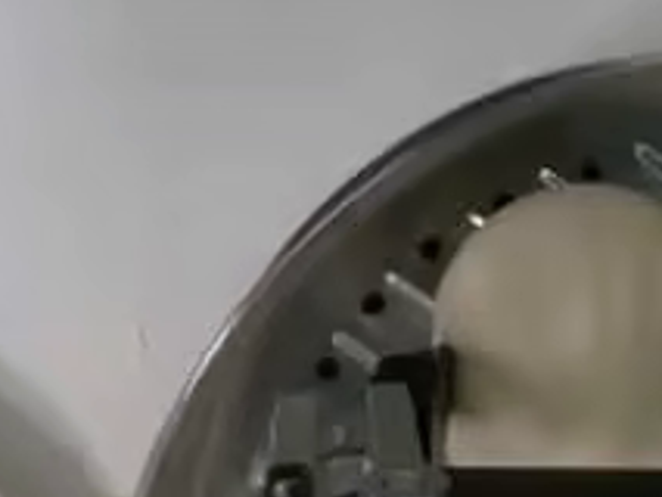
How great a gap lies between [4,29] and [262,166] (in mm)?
113

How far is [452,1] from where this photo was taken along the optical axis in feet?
1.364

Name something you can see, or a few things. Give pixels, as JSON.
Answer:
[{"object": "cream-white baozi", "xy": [592, 333]}]

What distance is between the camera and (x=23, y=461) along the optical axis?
447 millimetres

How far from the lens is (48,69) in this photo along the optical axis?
429 millimetres

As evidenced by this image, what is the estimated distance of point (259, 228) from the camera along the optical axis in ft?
1.414

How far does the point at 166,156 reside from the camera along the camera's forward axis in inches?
16.92

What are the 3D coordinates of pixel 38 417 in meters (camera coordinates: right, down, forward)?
(-0.111, 0.065, 0.444)

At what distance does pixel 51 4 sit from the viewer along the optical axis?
42.6 cm

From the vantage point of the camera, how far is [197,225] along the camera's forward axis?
432 mm

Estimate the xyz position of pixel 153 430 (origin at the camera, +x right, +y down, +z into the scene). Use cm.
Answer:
(-6.8, 7.1, 44.3)

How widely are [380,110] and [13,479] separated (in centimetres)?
20.6

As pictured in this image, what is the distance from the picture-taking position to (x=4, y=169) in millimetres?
434
